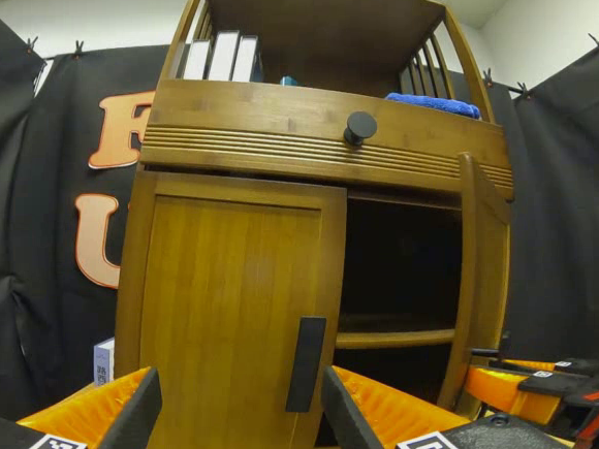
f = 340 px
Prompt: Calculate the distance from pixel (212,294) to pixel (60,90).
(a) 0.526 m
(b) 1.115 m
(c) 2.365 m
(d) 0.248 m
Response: (b) 1.115 m

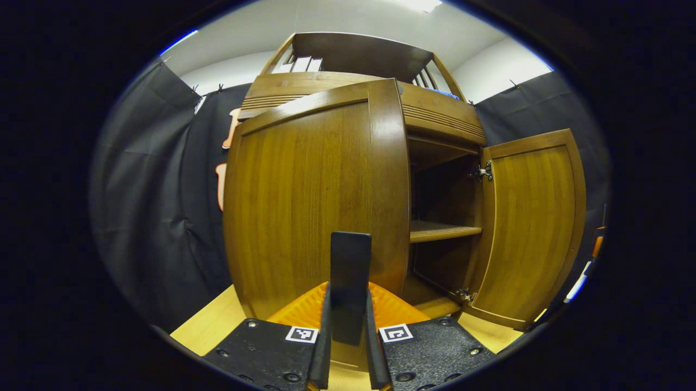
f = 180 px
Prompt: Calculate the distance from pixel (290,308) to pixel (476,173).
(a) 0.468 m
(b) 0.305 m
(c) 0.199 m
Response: (a) 0.468 m

